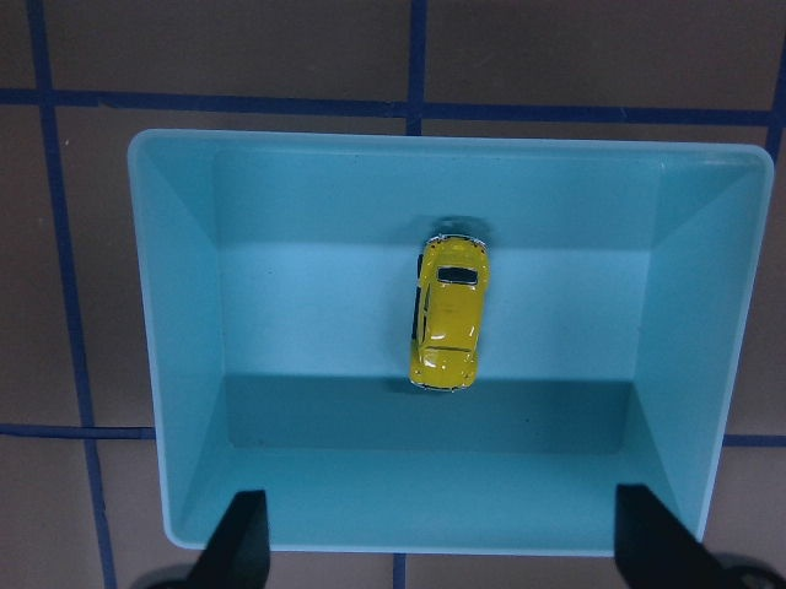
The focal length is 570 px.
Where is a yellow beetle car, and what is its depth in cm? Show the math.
Location: (455, 260)
Opposite edges: (443, 390), (456, 236)
Size in the image = √((456 - 443)² + (390 - 236)²) = 155 px
Real size ≈ 10.8 cm
Distance from the camera = focal length · real size / size in the image = 570 · 10.8 / 155 = 39.7 cm
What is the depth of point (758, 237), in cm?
29.7
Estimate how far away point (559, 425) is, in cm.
42.6
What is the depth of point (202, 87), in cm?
36.8
